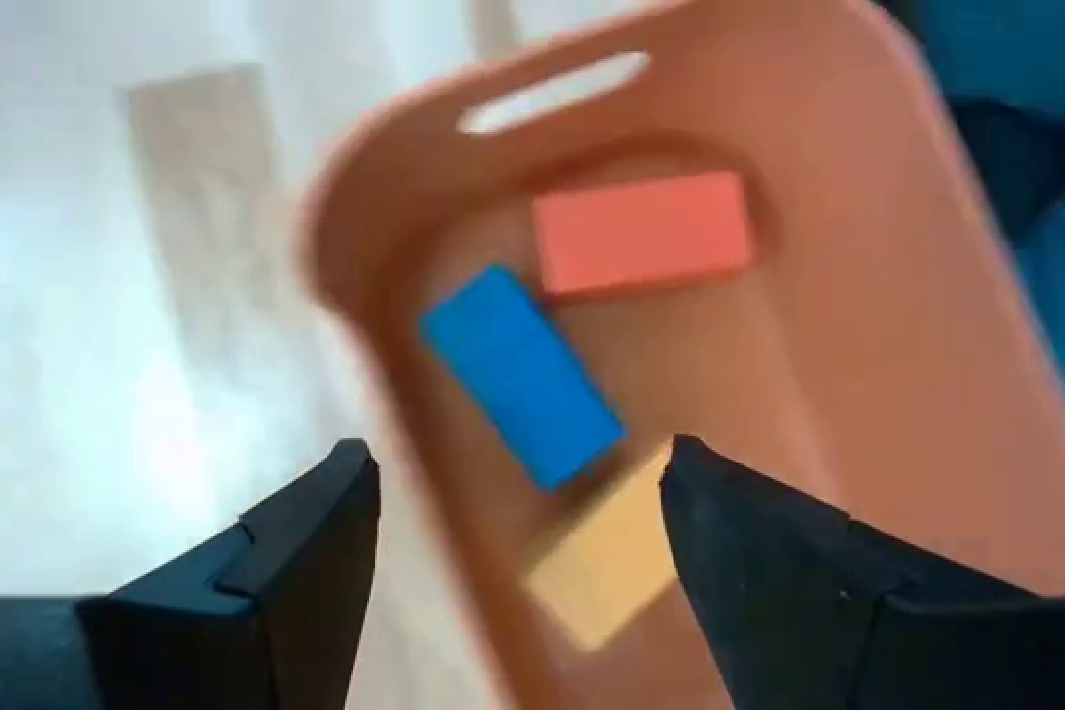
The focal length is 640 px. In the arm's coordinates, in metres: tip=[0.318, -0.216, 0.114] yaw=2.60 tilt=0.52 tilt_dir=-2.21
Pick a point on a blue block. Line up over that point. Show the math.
Blue block: at (517, 375)
Where the gripper would land: (475, 471)
Error right in the picture ≈ 0.010 m
Error up in the picture ≈ 0.027 m
Picture right, in the arm's axes = (cos(yaw), sin(yaw)) = (cos(2.60), sin(2.60)) = (-0.857, 0.516)
Picture up, in the arm's axes = (-sin(yaw), cos(yaw)) = (-0.516, -0.857)
Move = error right × picture right + error up × picture up = 0.010 × (-0.857, 0.516) + 0.027 × (-0.516, -0.857) = (-0.023, -0.018) m
Target = tip + move = (0.318, -0.216) + (-0.023, -0.018) = (0.295, -0.234) m
Length of the move = √((-0.023)² + (-0.018)²) = 0.029 m
Lined up already (within 0.02 m)? 0.029 ≥ 0.02, so no
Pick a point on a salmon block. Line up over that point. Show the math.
Salmon block: at (641, 233)
Where the gripper would land: (475, 471)
Error right in the picture ≈ 0.046 m
Error up in the picture ≈ 0.067 m
Picture right, in the arm's axes = (cos(yaw), sin(yaw)) = (cos(2.60), sin(2.60)) = (-0.857, 0.516)
Picture up, in the arm's axes = (-sin(yaw), cos(yaw)) = (-0.516, -0.857)
Move = error right × picture right + error up × picture up = 0.046 × (-0.857, 0.516) + 0.067 × (-0.516, -0.857) = (-0.074, -0.034) m
Target = tip + move = (0.318, -0.216) + (-0.074, -0.034) = (0.244, -0.250) m
Length of the move = √((-0.074)² + (-0.034)²) = 0.081 m
Lined up already (within 0.02 m)? 0.081 ≥ 0.02, so no
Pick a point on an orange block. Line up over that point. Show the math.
Orange block: at (600, 563)
Where the gripper would land: (475, 471)
Error right in the picture ≈ 0.032 m
Error up in the picture ≈ -0.025 m
Picture right, in the arm's axes = (cos(yaw), sin(yaw)) = (cos(2.60), sin(2.60)) = (-0.857, 0.516)
Picture up, in the arm's axes = (-sin(yaw), cos(yaw)) = (-0.516, -0.857)
Move = error right × picture right + error up × picture up = 0.032 × (-0.857, 0.516) + (-0.025) × (-0.516, -0.857) = (-0.015, 0.038) m
Target = tip + move = (0.318, -0.216) + (-0.015, 0.038) = (0.303, -0.178) m
Length of the move = √((-0.015)² + 0.038²) = 0.041 m
Lined up already (within 0.02 m)? 0.041 ≥ 0.02, so no
